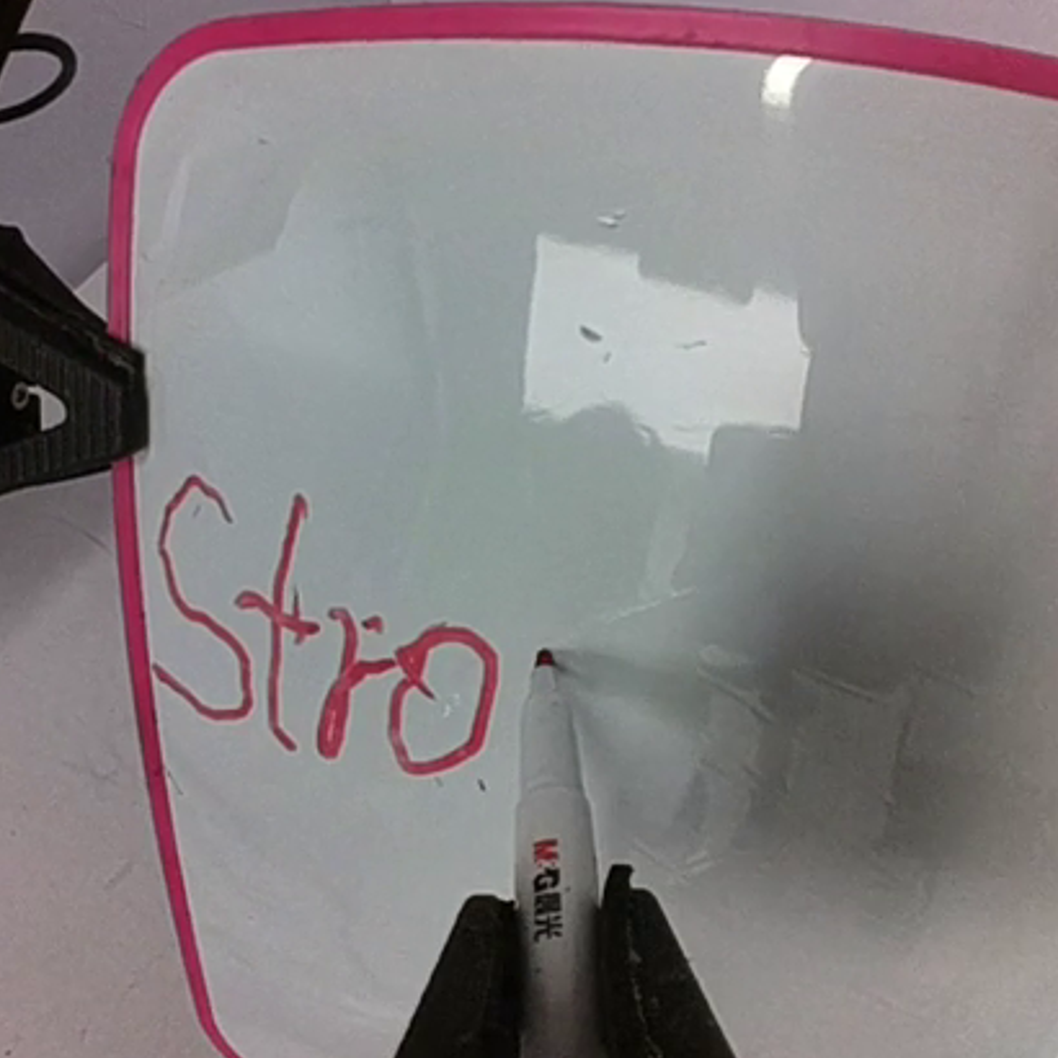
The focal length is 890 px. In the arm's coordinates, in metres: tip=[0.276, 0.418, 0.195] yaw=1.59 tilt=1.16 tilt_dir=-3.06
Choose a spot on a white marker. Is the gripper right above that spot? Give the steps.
White marker: at (543, 832)
Where the gripper would land: (656, 1033)
Offset right in the image ≈ -0.002 m
Offset up in the image ≈ 0.009 m
Image right, in the arm's axes = (cos(yaw), sin(yaw)) = (cos(1.59), sin(1.59)) = (-0.019, 1.000)
Image up, in the arm's axes = (-sin(yaw), cos(yaw)) = (-1.000, -0.019)
Move = offset right · image right + offset up · image up = -0.002 · (-0.019, 1.000) + 0.009 · (-1.000, -0.019) = (-0.009, -0.002) m
Goal = tip + move = (0.276, 0.418) + (-0.009, -0.002) = (0.267, 0.416) m
Length of the move = √((-0.009)² + (-0.002)²) = 0.009 m
Lined up (within 0.02 m)? 0.009 < 0.02, so yes
